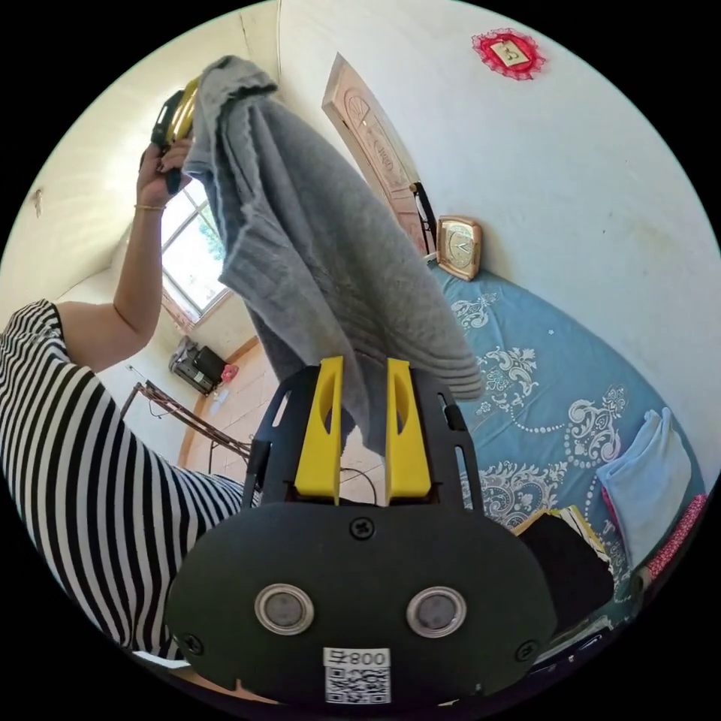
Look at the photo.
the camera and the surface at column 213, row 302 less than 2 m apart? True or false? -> false
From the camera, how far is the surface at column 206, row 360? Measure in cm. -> Somewhere near 304.1 cm.
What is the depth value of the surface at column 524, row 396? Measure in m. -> I'd estimate 0.583 m.
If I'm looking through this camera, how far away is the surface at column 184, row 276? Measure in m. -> About 2.429 m.
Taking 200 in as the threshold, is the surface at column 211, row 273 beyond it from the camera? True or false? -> false
